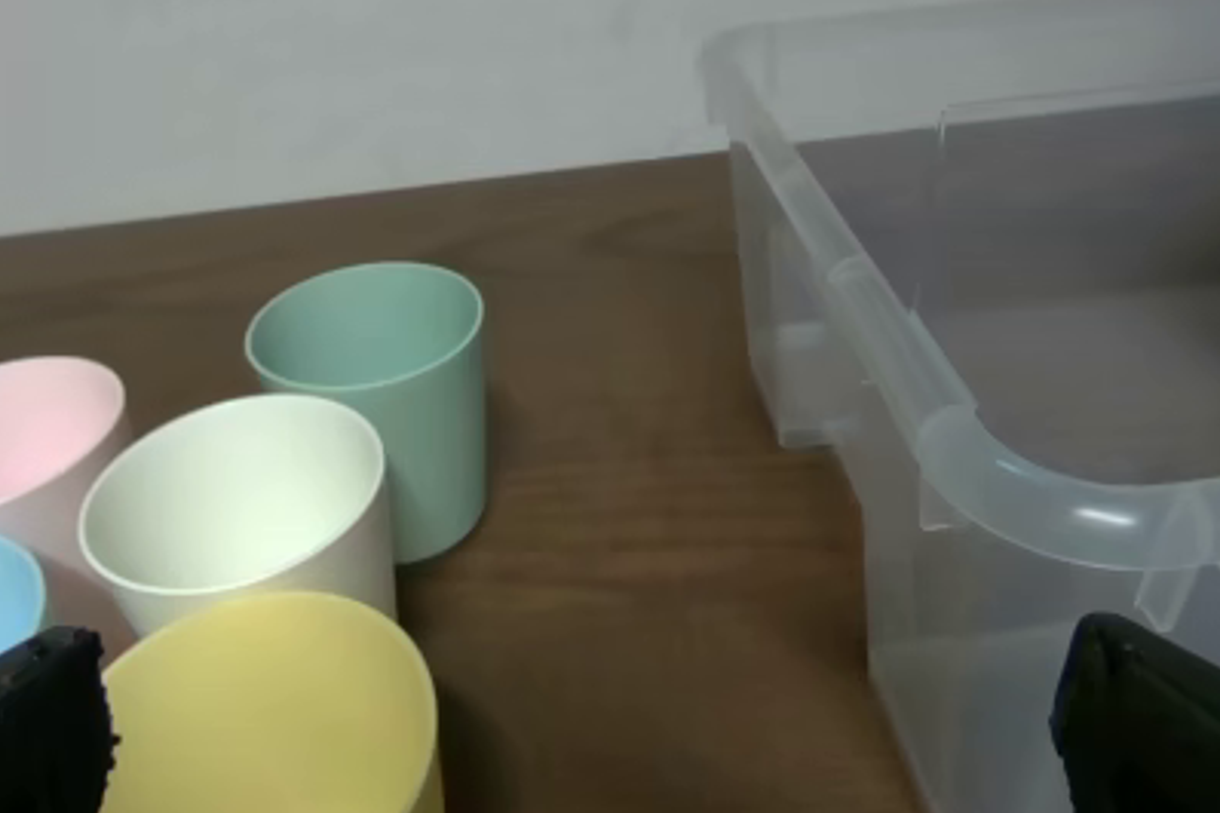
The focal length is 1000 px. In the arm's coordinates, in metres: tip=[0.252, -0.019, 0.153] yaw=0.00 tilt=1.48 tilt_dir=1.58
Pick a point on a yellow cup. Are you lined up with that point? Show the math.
Yellow cup: at (271, 697)
Going straight down, the gripper lands: below the image
Offset right in the image ≈ -0.073 m
Offset up in the image ≈ 0.085 m
Image right, in the arm's axes = (cos(yaw), sin(yaw)) = (cos(0.00), sin(0.00)) = (1.000, 0.000)
Image up, in the arm's axes = (-sin(yaw), cos(yaw)) = (0.000, 1.000)
Move = offset right * image right + offset up * image up = -0.073 * (1.000, 0.000) + 0.085 * (0.000, 1.000) = (-0.073, 0.085) m
Goal = tip + move = (0.252, -0.019) + (-0.073, 0.085) = (0.179, 0.066) m
Length of the move = sqrt((-0.073)^2 + 0.085^2) = 0.112 m
Lined up (within 0.02 m)? 0.112 >= 0.02, so no
